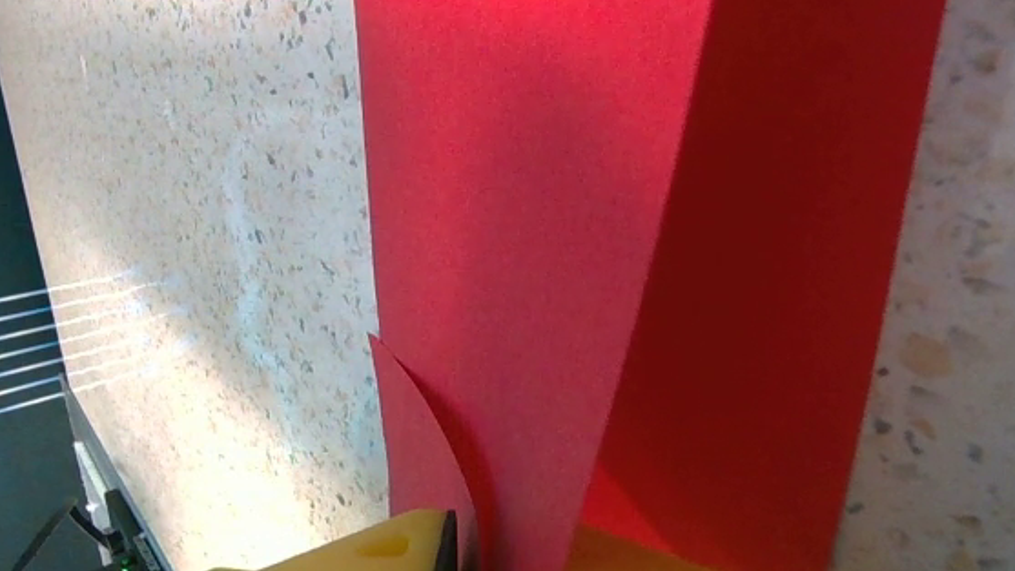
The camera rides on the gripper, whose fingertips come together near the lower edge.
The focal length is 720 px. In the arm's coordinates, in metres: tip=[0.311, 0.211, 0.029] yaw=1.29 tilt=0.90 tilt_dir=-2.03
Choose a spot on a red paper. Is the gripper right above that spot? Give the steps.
Red paper: at (707, 312)
Where the gripper would land: (479, 544)
Offset right in the picture ≈ 0.019 m
Offset up in the picture ≈ 0.034 m
Picture right, in the arm's axes = (cos(yaw), sin(yaw)) = (cos(1.29), sin(1.29)) = (0.277, 0.961)
Picture up, in the arm's axes = (-sin(yaw), cos(yaw)) = (-0.961, 0.277)
Move = offset right × picture right + offset up × picture up = 0.019 × (0.277, 0.961) + 0.034 × (-0.961, 0.277) = (-0.027, 0.028) m
Goal = tip + move = (0.311, 0.211) + (-0.027, 0.028) = (0.284, 0.239) m
Length of the move = √((-0.027)² + 0.028²) = 0.039 m
Lined up (within 0.02 m)? 0.039 ≥ 0.02, so no
